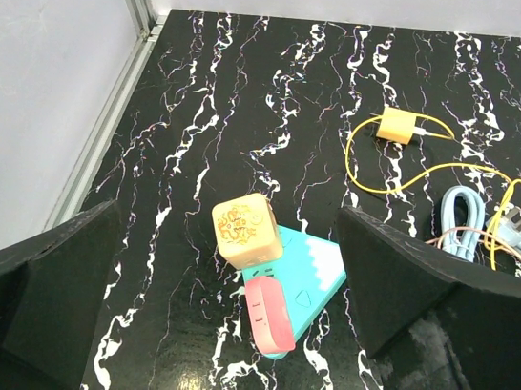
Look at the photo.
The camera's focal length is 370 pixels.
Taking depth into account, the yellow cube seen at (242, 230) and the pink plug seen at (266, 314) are 7.9 cm apart.
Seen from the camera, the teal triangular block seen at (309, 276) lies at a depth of 37.8 cm.
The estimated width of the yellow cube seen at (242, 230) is 5.9 cm.
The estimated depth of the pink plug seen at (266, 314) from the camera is 31.7 cm.
